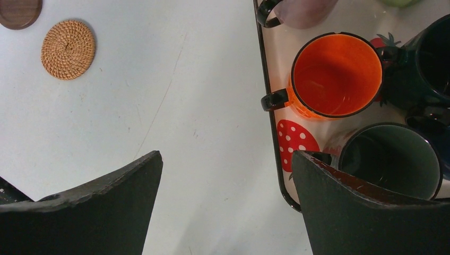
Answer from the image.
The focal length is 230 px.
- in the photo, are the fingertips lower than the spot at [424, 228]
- No.
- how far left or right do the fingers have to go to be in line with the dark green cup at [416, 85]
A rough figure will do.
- Right: 19 cm.
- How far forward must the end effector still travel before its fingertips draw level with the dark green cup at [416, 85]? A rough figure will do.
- 10 cm.
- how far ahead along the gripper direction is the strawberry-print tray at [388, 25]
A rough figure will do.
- 22 cm.
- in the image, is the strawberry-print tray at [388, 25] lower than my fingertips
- No.
